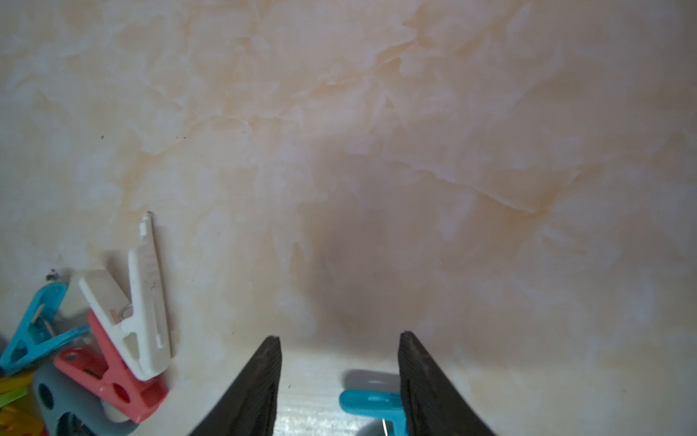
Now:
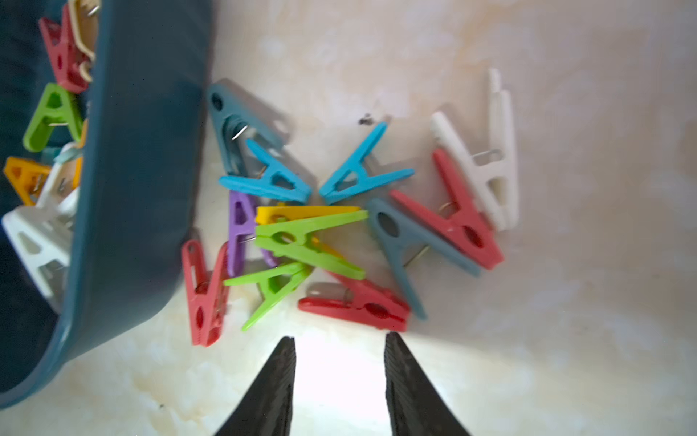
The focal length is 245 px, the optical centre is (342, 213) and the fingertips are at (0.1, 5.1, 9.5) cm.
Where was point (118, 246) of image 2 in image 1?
out of view
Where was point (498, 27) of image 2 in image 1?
[151, 174]
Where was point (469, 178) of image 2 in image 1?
[110, 337]
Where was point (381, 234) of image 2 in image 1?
[41, 407]
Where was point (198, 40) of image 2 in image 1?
out of view
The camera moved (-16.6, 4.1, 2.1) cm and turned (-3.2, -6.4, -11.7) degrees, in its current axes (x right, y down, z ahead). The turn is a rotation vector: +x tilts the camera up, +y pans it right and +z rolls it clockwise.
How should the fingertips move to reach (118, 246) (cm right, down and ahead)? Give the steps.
Same point in image 1: out of view, so can't triangulate
Estimated depth ≈ 10.1 cm
Right of the camera = (x - centre x) × depth / focal length = (118 - 342) × 10.1 / 245 = -9.2 cm
Down from the camera = (y - centre y) × depth / focal length = (246 - 213) × 10.1 / 245 = 1.4 cm
Offset = (right, down, depth) - fingertips = (-9.2, 1.4, 10.1) - (0.1, 5.1, 9.5) = (-9.3, -3.7, 0.6) cm
If I closed now, would that point be between the fingertips? no
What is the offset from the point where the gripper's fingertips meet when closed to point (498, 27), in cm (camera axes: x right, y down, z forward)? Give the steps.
Same point in image 1: (151, 174)
Lens distortion: small
With the camera's turn undone = (151, 174) rotated by (3.2, 6.4, 11.7) degrees = (201, 130)
Parallax in x = 201 - 498 = -297 px
Pixels from centre = 201 - 342 = -141 px
Depth = (focal length × move right - pixels from centre × move ahead) / parallax = (245 × (-16.6) - (-141) × 2.1) / (-297) = (-4067 - (-296.1)) / (-297) = -3770.9 / (-297) = 12.7 cm
Right of the camera ≈ 8.2 cm
Down from the camera ≈ -9.0 cm
Offset = (right, down, depth) - fingertips = (8.2, -9.0, 12.7) - (0.1, 5.1, 9.5) = (8.1, -14.1, 3.2) cm
If I closed now, would that point be between the fingertips? no
